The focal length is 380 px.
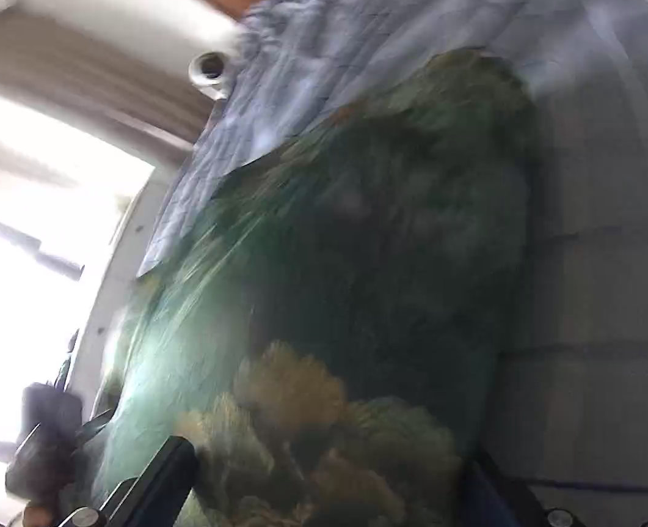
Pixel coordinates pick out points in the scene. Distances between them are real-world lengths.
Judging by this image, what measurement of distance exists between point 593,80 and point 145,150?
2.411 metres

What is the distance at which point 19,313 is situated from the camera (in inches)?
82.33

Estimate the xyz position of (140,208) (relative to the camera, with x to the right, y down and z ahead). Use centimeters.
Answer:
(-108.4, -36.4, 204.9)

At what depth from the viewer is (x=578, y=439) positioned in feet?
0.317

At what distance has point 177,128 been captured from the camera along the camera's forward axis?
2093mm

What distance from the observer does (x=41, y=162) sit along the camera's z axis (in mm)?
2162

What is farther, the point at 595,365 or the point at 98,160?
the point at 98,160

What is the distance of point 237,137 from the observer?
2.596ft

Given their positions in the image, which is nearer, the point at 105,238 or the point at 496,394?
the point at 496,394

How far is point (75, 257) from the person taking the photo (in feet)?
7.871

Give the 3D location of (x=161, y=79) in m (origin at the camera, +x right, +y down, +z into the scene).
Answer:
(-1.012, -1.228, 2.053)

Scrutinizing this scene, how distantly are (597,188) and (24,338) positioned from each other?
3.075 m

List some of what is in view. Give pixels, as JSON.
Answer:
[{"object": "blurred garment", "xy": [329, 340]}]

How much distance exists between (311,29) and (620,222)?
0.942m

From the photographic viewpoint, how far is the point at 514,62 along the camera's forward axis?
234mm

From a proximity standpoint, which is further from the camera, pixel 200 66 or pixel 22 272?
pixel 22 272

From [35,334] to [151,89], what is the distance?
1.899 m

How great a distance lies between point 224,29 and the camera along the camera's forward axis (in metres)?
1.732
